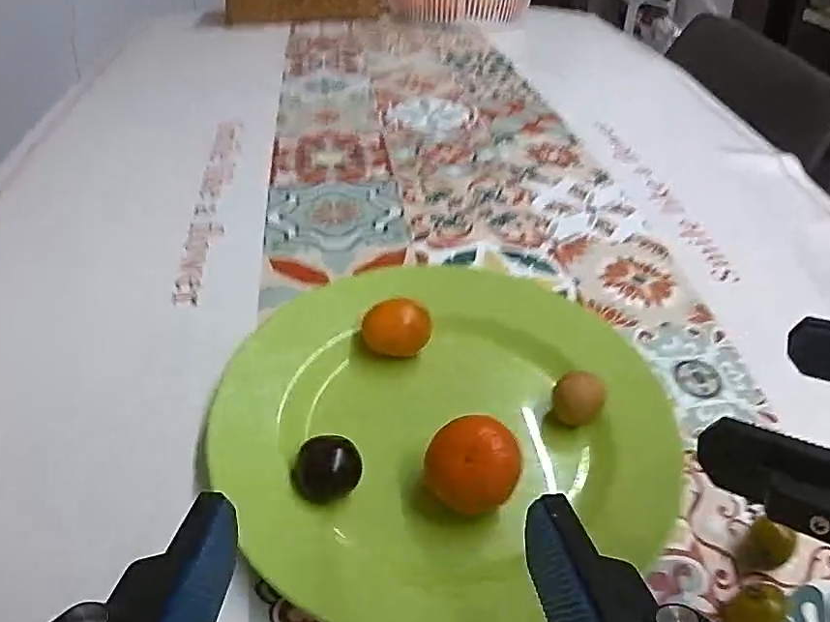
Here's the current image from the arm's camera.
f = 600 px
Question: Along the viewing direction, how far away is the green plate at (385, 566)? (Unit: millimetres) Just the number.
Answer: 226

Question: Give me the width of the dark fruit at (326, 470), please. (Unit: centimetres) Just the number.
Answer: 2.9

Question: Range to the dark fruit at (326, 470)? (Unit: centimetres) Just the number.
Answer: 24.0

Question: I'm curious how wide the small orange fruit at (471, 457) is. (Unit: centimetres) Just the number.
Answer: 4.0

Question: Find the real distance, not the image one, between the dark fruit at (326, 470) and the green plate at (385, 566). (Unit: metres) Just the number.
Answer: 0.046

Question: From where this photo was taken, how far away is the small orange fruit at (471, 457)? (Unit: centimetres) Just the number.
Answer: 23.6

